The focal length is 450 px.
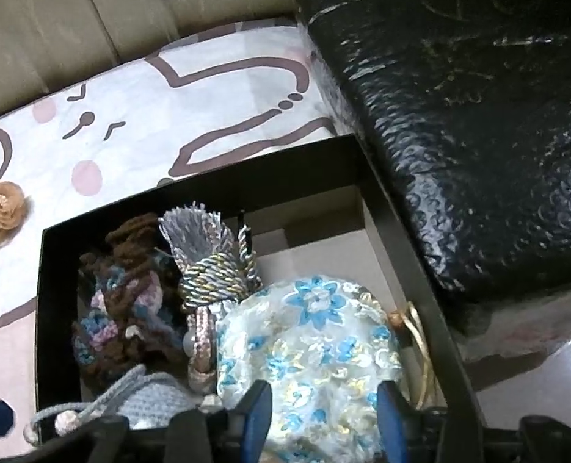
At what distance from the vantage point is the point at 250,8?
1.419ft

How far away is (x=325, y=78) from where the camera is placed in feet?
1.043

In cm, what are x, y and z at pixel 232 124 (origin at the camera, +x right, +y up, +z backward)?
(-4.4, 8.8, -36.4)

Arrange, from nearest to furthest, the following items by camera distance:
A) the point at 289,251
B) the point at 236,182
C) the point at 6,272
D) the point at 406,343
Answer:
the point at 406,343 < the point at 236,182 < the point at 289,251 < the point at 6,272

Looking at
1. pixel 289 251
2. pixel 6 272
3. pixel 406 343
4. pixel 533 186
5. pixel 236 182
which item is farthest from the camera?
pixel 6 272

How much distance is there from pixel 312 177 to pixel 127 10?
0.295 m

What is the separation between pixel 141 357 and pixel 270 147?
0.602 ft

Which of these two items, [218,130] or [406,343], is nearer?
[406,343]

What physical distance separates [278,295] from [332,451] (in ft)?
0.271

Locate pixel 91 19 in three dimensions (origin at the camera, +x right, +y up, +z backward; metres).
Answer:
(-0.200, 0.220, -0.399)

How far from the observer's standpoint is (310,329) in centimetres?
22.5

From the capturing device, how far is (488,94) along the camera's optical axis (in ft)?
0.768

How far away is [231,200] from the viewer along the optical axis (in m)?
0.269

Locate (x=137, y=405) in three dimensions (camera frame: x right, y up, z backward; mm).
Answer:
(-72, -81, -197)

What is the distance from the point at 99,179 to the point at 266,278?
18.1 cm

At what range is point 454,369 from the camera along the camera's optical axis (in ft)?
0.574

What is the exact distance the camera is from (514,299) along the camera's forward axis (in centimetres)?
19.2

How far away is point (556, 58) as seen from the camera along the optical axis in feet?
0.783

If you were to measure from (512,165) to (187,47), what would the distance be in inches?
13.38

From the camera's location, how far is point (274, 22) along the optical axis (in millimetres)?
434

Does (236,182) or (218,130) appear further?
(218,130)

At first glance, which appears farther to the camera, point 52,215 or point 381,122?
point 52,215

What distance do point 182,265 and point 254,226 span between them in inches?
2.51
